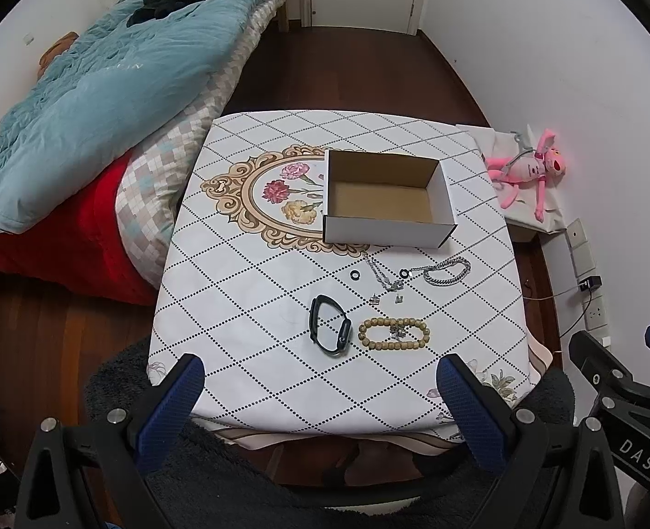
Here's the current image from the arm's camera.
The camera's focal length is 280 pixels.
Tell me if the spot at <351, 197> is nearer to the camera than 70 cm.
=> Yes
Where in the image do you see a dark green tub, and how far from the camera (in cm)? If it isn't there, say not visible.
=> not visible
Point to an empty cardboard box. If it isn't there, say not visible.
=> <384, 199>
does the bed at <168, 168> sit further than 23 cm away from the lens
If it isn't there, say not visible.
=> Yes
